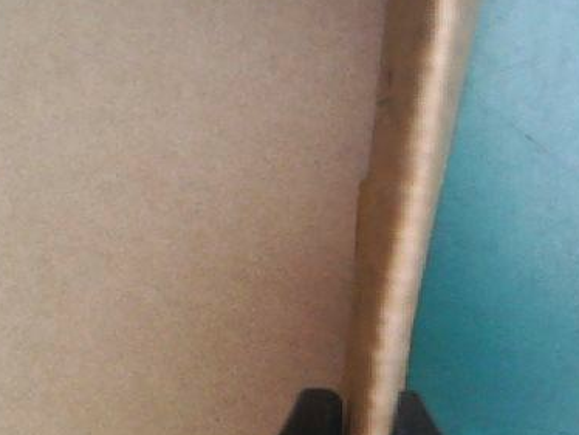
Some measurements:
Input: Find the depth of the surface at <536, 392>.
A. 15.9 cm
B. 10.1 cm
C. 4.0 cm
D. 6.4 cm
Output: A
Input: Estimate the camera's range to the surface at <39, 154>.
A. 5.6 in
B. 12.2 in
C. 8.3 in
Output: A
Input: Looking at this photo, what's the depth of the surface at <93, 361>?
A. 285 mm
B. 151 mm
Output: B
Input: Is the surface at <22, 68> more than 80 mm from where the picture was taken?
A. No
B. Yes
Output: B
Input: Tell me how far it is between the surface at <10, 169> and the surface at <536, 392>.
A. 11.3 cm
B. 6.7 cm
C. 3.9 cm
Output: A
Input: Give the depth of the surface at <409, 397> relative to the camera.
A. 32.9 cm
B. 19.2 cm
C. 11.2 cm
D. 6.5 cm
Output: C
